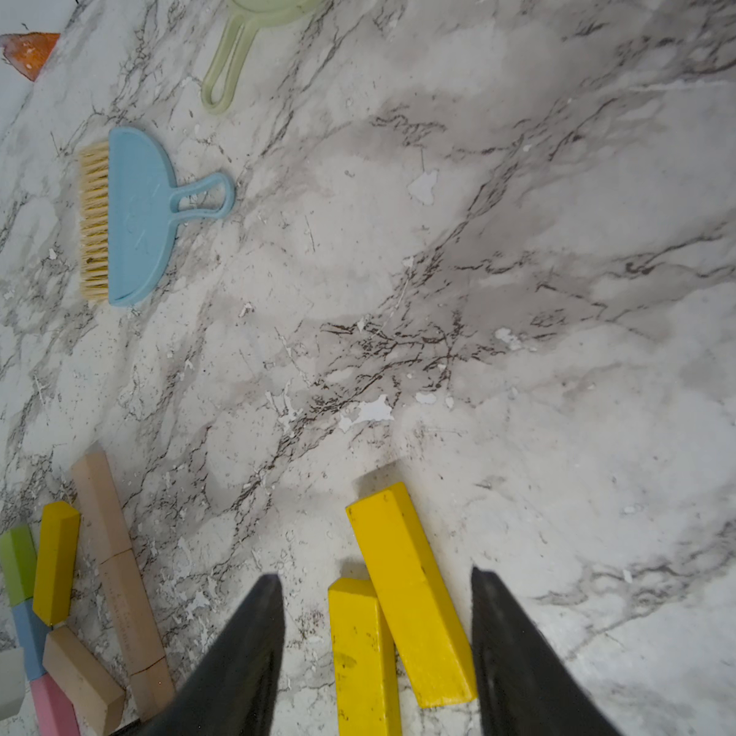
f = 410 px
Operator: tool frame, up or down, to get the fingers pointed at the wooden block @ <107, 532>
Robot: down
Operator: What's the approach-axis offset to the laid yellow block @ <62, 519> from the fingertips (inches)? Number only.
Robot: 7
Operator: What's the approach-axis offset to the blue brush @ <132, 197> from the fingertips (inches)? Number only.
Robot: 10
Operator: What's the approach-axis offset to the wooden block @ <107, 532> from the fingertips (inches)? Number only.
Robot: 6
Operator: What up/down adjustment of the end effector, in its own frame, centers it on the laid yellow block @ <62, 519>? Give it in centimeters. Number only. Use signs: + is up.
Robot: -17
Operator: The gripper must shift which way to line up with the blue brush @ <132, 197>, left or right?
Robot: left
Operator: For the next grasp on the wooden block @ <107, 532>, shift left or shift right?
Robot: left
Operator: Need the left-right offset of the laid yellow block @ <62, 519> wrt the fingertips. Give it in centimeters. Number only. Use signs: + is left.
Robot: 25
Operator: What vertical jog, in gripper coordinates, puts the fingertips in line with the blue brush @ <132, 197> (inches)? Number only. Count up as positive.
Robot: 2
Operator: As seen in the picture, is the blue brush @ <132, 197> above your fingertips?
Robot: yes
